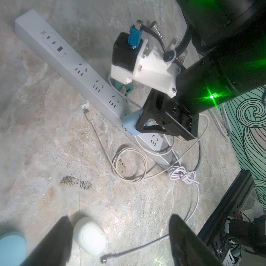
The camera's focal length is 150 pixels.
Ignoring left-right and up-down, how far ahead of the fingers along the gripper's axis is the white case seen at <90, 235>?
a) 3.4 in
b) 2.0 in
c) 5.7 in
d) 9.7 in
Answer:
a) 3.4 in
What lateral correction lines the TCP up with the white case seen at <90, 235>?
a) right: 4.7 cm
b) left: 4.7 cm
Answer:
b) left: 4.7 cm
